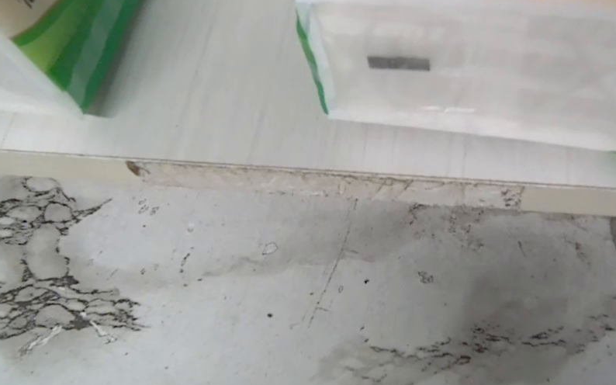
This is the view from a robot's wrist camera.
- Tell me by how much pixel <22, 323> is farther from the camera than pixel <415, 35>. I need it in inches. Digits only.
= 4.5
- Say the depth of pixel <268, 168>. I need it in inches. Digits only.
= 6.2
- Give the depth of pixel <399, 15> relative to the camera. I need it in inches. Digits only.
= 4.5
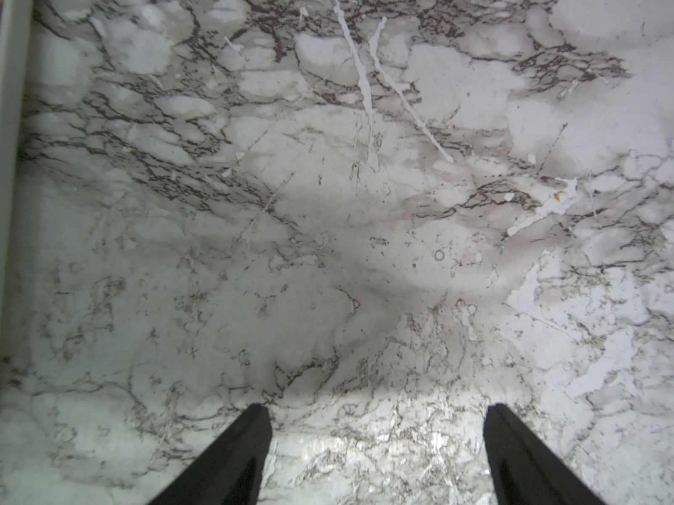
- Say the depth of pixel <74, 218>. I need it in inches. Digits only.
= 5.6
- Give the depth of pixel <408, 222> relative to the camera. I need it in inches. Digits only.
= 5.3
